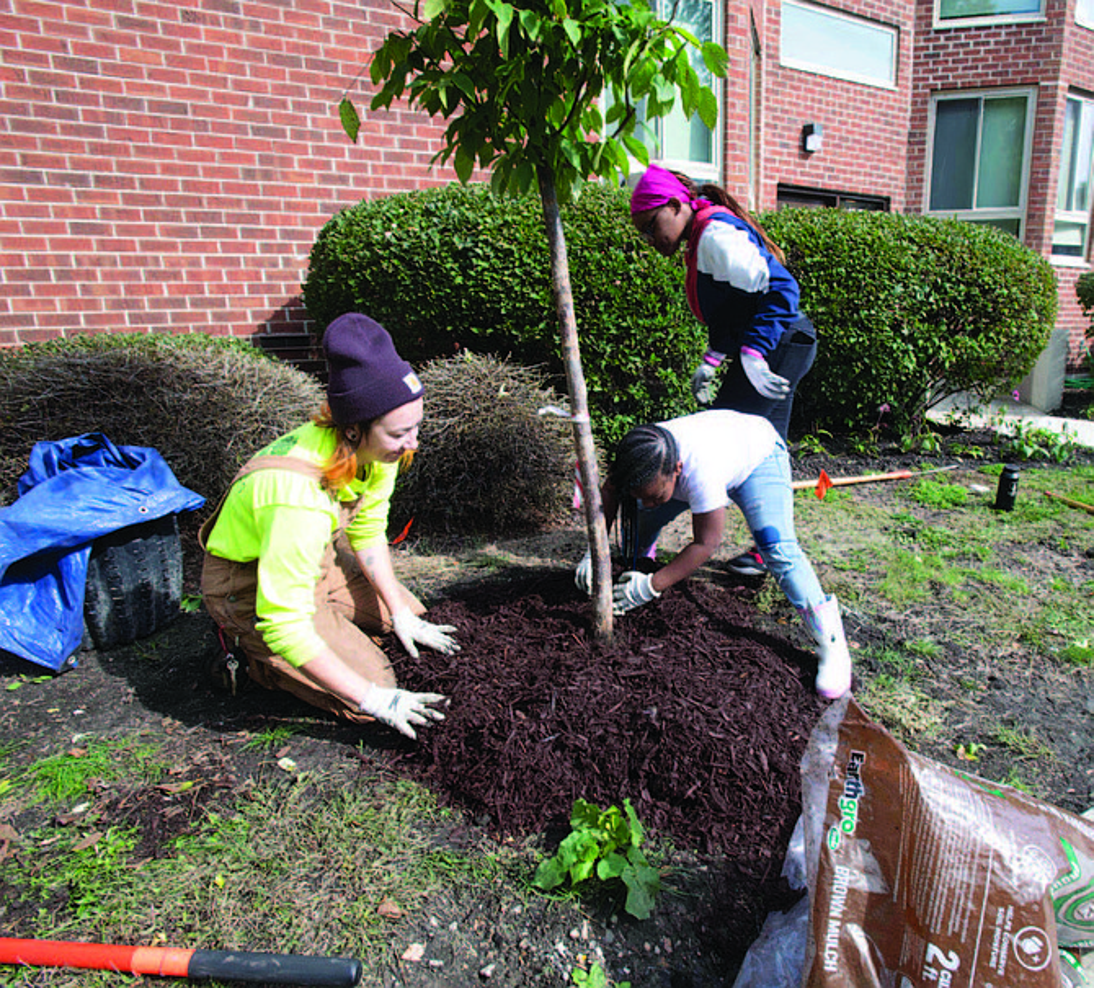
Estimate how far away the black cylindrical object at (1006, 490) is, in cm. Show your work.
Opposite edges: (1012, 464), (1003, 511)
Actual span ≈ 31.1 cm
Apparent span = √((1012 − 1003)² + (511 − 464)²) = 48 px
Focal length ≈ 700 px
Distance = focal length × actual span ÷ apparent span = 700 × 31.1 ÷ 48 = 453.5 cm
